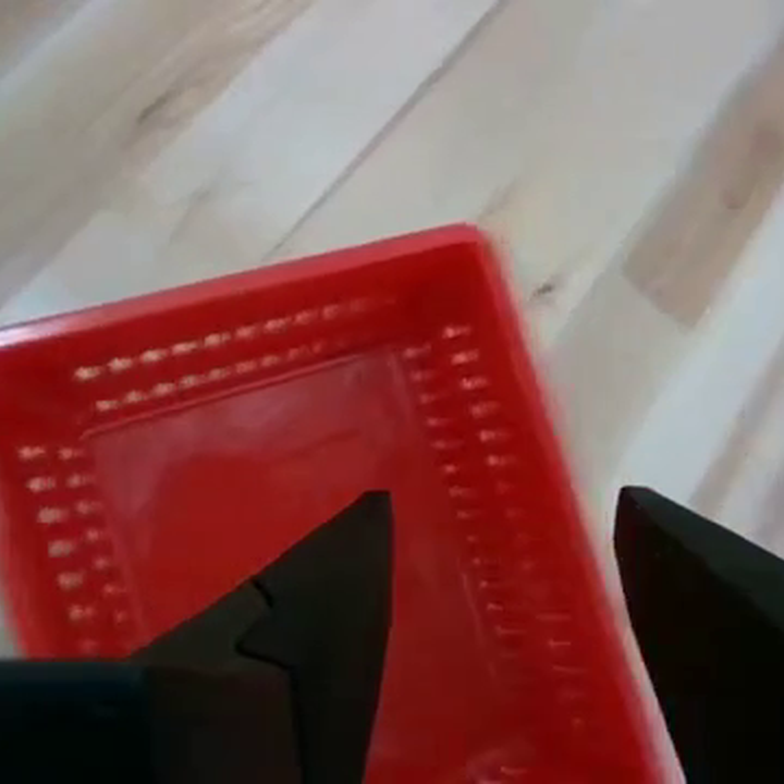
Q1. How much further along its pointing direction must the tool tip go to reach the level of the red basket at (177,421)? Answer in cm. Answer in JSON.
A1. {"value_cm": 8.7}

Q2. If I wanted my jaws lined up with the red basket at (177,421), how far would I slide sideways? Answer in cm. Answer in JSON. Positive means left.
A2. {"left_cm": 8.3}

